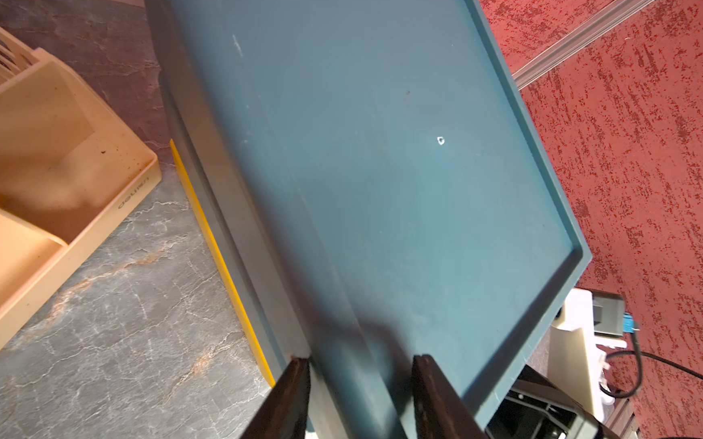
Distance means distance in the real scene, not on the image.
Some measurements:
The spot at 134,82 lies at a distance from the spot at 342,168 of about 29 cm.
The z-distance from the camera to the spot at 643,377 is 57 cm.
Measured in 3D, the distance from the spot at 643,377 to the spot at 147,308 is 90 cm.
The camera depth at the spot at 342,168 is 10 cm.
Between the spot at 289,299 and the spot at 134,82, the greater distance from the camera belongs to the spot at 134,82.
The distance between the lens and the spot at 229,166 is 9 cm.
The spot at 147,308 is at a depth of 24 cm.
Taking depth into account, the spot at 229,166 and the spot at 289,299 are 5 cm apart.
